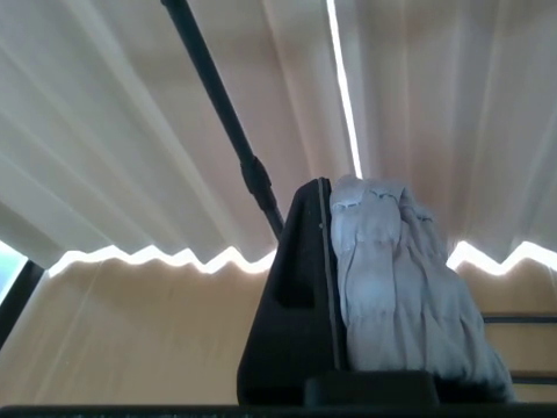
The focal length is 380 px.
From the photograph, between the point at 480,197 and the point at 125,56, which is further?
the point at 480,197

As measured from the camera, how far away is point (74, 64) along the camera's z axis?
791 mm

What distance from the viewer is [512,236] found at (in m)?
0.975

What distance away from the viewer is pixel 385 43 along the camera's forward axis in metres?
0.641

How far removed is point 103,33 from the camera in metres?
0.699

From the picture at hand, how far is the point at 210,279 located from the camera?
1379 mm

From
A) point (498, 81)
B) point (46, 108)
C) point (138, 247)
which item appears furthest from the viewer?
point (138, 247)

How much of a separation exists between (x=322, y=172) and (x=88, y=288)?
108.1 cm

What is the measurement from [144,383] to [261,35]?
1089 mm

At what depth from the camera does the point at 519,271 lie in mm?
1089

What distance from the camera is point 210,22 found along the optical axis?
64.8 centimetres

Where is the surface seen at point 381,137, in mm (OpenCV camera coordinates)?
(223, -156, 811)

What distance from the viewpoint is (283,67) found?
72.2cm

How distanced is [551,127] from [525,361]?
0.636 m

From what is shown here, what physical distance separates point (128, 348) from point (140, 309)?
0.137 metres

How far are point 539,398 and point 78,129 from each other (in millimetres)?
1320

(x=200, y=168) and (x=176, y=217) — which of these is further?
(x=176, y=217)

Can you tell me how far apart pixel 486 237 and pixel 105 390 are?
1.263 m

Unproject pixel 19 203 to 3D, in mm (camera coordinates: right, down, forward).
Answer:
(-868, -18, 1328)

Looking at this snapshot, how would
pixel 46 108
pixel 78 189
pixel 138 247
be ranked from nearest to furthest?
pixel 46 108, pixel 78 189, pixel 138 247

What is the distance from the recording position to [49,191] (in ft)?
4.036

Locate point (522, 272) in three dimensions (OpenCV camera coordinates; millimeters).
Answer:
(733, 190, 1084)
